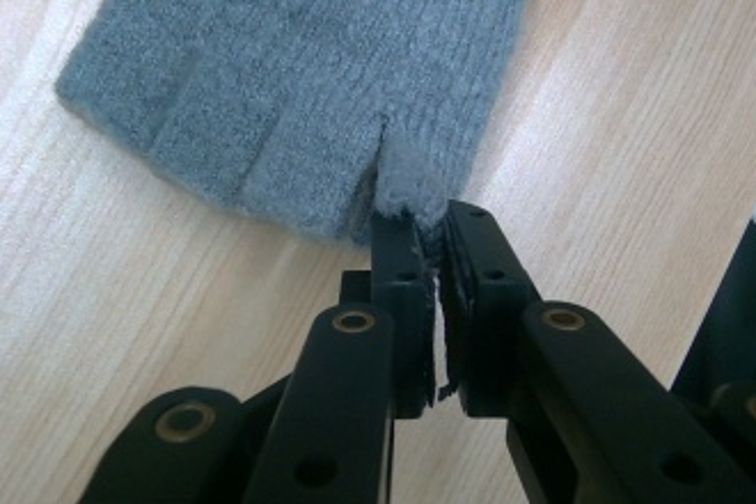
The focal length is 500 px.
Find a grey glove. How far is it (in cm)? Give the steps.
Location: (294, 90)
Endpoints: (72, 108), (489, 108)
Size in the image = 489 − 72 = 417 px
Actual size ≈ 10.0 cm
Distance from the camera = focal length × actual size ÷ size in the image = 500 × 10.0 ÷ 417 = 12.0 cm
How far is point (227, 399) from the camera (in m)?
0.06
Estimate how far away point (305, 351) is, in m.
0.07
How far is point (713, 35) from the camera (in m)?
0.16
